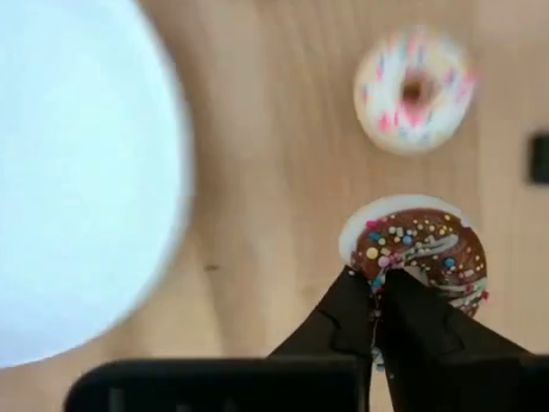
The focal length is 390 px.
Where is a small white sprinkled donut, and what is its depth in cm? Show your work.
Pixel: (414, 80)
Opposite edges: (359, 118), (468, 64)
Size in pixels = √((468 - 359)² + (118 - 64)²) = 122 px
Physical size ≈ 5.2 cm
Depth = focal length × physical size / size in pixels = 390 × 5.2 / 122 = 16.6 cm
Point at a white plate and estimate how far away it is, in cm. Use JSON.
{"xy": [70, 166], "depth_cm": 16.3}
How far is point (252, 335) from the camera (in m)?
0.201
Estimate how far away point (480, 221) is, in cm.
19.1
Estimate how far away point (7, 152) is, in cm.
16.0
